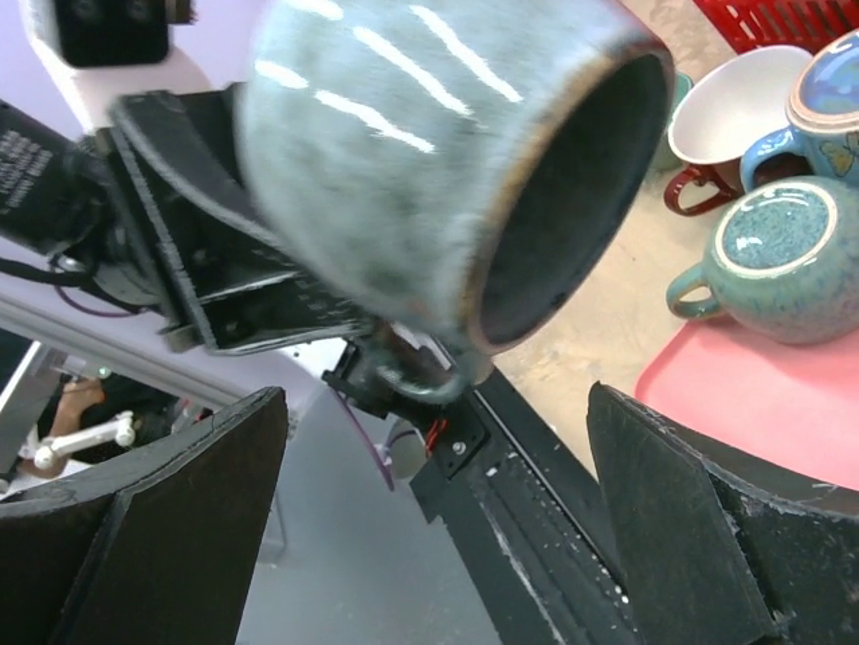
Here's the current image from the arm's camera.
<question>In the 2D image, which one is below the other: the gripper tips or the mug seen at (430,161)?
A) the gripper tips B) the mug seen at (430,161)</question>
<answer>A</answer>
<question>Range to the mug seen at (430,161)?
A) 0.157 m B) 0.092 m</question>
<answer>B</answer>
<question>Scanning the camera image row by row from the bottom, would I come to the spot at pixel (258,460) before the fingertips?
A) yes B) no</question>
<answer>A</answer>
